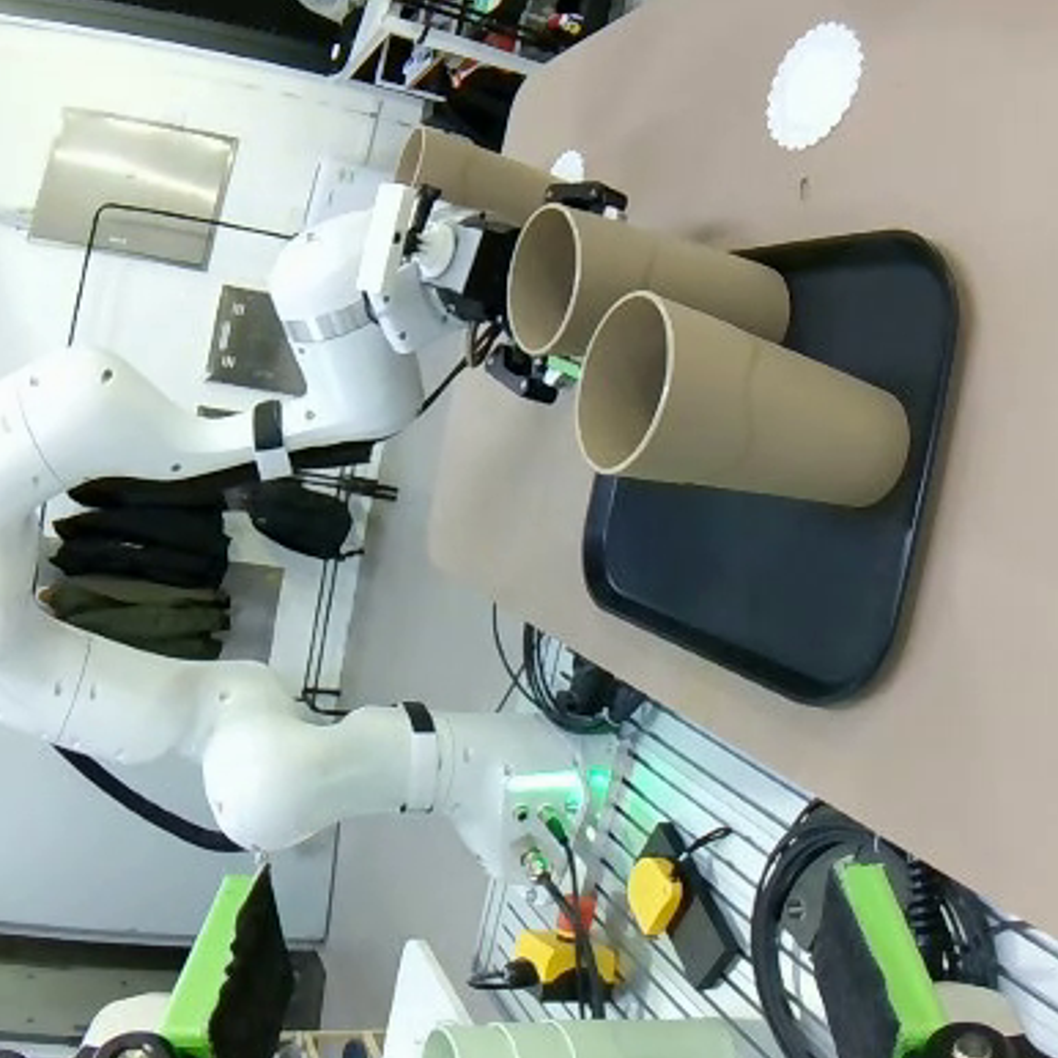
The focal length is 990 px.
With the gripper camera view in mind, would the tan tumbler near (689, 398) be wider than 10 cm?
no

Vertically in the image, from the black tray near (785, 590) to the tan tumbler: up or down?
up

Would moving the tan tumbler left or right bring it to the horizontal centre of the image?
left

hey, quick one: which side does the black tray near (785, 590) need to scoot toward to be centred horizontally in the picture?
left

